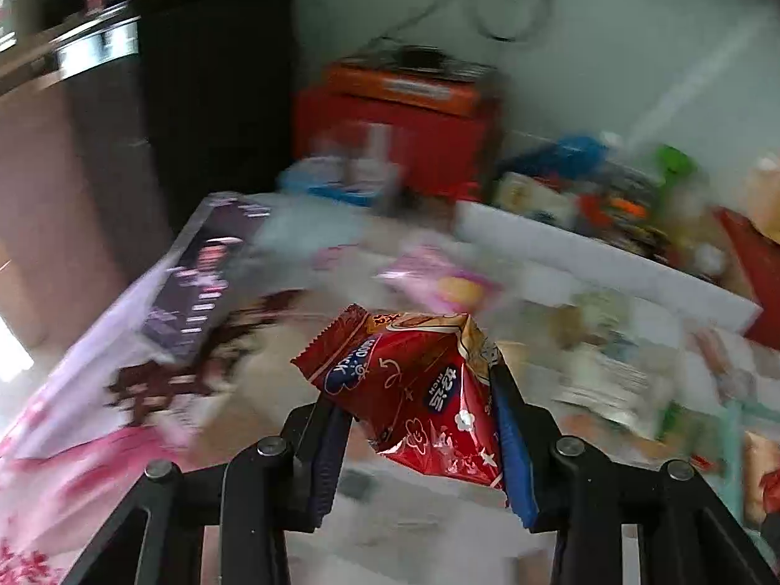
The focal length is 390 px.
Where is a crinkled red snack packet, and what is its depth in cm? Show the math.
Location: (409, 375)
Opposite edges: (314, 386), (491, 401)
Span in the image = √((491 - 314)² + (401 - 386)²) = 178 px
Real span ≈ 4.7 cm
Depth = focal length · real span / span in the image = 390 · 4.7 / 178 = 10.3 cm
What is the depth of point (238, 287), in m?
0.341
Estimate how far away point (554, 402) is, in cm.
28.4
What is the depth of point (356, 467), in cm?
23.3
